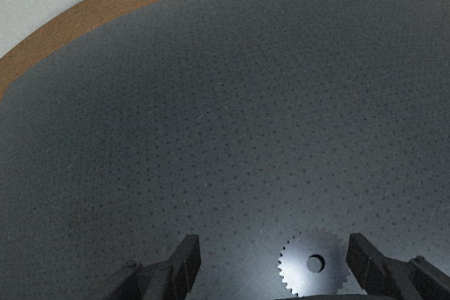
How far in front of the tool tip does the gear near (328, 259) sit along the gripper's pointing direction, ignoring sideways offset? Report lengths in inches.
0.6 inches
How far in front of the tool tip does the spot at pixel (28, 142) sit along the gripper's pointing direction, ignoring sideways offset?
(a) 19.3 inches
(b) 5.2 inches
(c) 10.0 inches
(b) 5.2 inches
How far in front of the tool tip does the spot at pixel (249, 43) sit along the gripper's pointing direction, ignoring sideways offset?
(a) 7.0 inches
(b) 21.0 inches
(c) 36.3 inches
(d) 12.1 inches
(a) 7.0 inches
